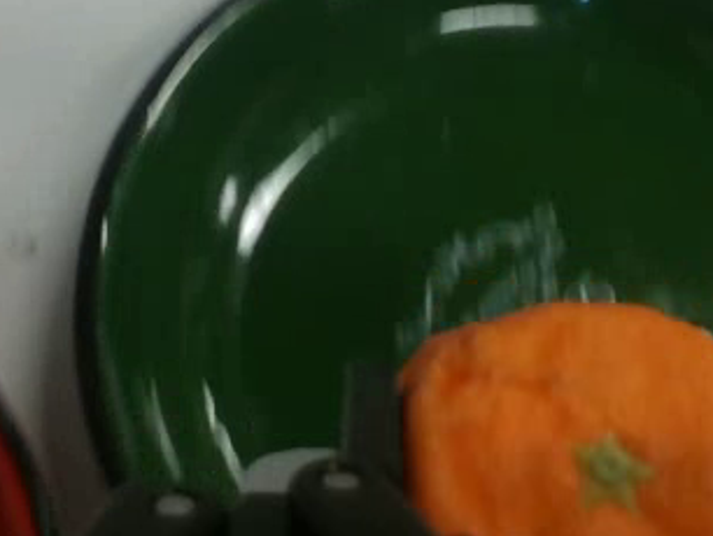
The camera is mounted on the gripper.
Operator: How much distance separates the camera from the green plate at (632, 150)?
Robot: 34.8 cm
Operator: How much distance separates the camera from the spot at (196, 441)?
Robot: 31.0 cm
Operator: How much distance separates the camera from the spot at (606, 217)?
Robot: 34.1 cm
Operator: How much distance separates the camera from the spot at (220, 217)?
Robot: 33.1 cm
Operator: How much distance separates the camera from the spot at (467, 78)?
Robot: 35.3 cm
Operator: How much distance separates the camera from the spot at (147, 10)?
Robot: 36.4 cm
